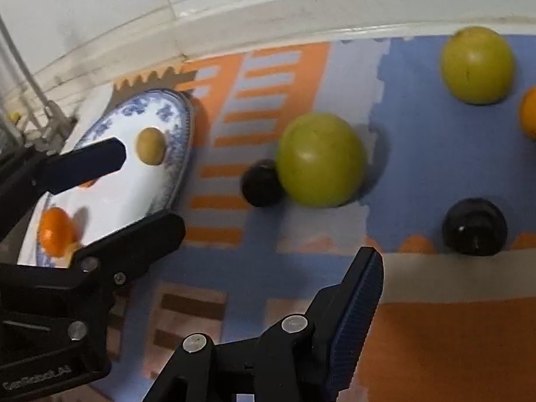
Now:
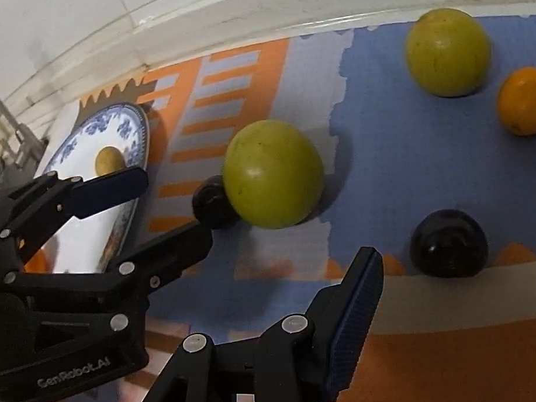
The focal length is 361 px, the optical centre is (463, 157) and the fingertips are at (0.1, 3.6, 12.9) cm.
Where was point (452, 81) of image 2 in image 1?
[480, 91]
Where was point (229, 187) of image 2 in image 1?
[282, 169]
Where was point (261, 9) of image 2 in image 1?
[303, 12]
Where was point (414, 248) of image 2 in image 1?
[444, 229]
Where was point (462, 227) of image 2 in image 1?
[487, 211]
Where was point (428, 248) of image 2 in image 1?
[458, 228]
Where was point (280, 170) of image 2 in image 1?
[333, 156]
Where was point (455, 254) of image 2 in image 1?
[479, 235]
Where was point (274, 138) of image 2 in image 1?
[328, 127]
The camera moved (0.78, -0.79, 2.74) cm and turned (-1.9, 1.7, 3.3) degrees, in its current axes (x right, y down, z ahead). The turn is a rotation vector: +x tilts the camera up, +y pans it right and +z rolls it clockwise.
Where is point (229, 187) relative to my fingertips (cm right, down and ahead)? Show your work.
Same point in image 1: (282, 169)
Lens distortion: too large to triangulate
Estimated depth ≈ 13.4 cm
Right of the camera ≈ -10.3 cm
Down from the camera ≈ 1.3 cm
Offset = (right, down, depth) - fingertips = (-10.3, 1.3, 13.4) - (0.1, 3.6, 12.9) = (-10.4, -2.3, 0.5) cm
Between the fingers? no
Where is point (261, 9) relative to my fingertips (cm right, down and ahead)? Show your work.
Same point in image 1: (303, 12)
Lens distortion: too large to triangulate
Estimated depth ≈ 24.5 cm
Right of the camera ≈ -16.6 cm
Down from the camera ≈ -12.2 cm
Offset = (right, down, depth) - fingertips = (-16.6, -12.2, 24.5) - (0.1, 3.6, 12.9) = (-16.7, -15.8, 11.6) cm
Between the fingers? no
